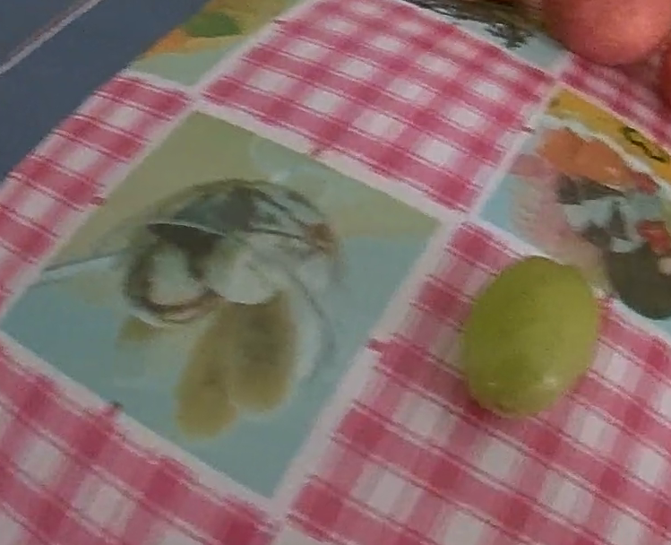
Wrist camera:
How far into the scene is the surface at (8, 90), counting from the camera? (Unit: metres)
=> 0.229 m
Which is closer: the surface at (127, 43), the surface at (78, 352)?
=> the surface at (78, 352)
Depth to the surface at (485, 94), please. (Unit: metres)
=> 0.236 m
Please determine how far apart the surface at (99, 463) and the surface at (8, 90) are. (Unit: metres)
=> 0.197 m
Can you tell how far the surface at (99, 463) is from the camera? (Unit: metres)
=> 0.143 m
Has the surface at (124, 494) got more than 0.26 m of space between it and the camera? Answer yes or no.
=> no
